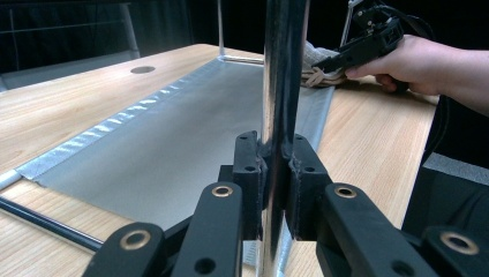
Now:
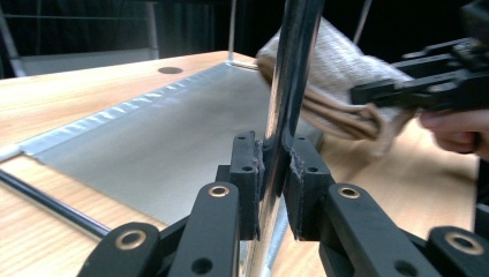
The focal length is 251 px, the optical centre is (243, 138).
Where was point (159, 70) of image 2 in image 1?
[132, 71]
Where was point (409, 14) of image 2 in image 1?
out of view
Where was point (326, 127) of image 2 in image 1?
hidden
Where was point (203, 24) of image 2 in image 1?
[182, 19]
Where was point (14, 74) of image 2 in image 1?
out of view
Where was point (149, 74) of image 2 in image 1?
[122, 76]
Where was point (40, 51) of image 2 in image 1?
[20, 66]
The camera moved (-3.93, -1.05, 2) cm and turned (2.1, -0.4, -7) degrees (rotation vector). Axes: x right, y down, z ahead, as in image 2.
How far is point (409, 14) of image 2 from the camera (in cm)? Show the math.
In image 1: out of view, so can't triangulate
Depth ≈ 87.5 cm
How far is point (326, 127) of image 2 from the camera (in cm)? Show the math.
In image 1: hidden, so can't triangulate
Depth ≈ 24.6 cm
